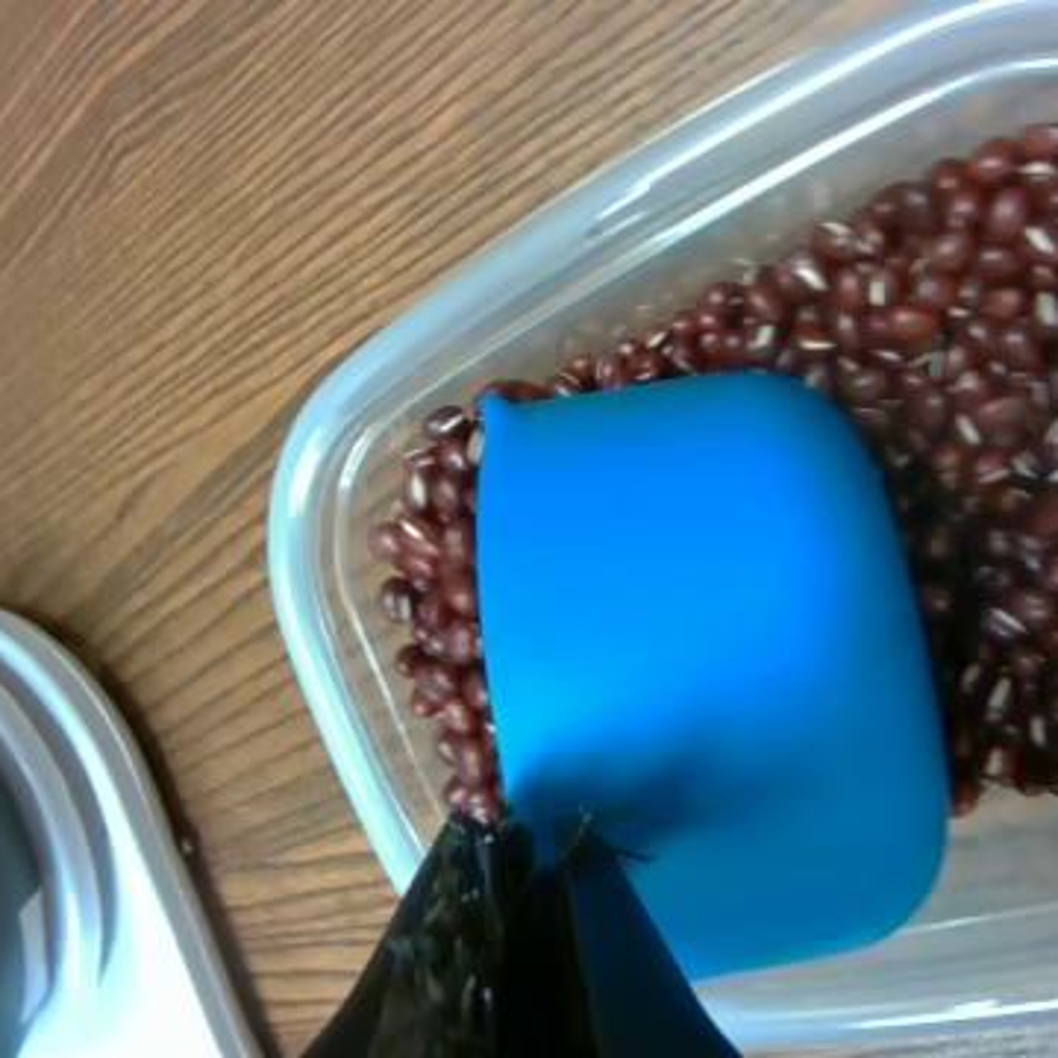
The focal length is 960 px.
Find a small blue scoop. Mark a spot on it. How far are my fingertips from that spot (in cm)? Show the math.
Where the fingertips would meet: at (545, 874), depth ~ 9.5 cm
Small blue scoop: at (695, 598), depth ~ 10.1 cm
Ahead = object depth - fingertip depth = 10.1 - 9.5 = 0.6 cm
Right of the fingertips ~ 1.6 cm
Down from the fingertips ~ -2.7 cm
Straight-line distance = sqrt(ahead**2 + right**2 + down**2) = sqrt(0.6**2 + 1.6**2 + (-2.7)**2) = 3.2 cm
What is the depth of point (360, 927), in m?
0.273
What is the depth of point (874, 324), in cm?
13.5
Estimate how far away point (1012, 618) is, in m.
0.134
